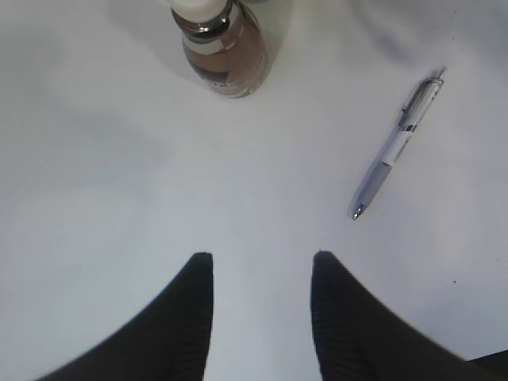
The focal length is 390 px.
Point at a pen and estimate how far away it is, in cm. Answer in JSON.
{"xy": [418, 106], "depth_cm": 33.2}
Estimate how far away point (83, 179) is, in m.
0.370
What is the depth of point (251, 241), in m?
0.358
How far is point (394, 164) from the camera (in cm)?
34.3
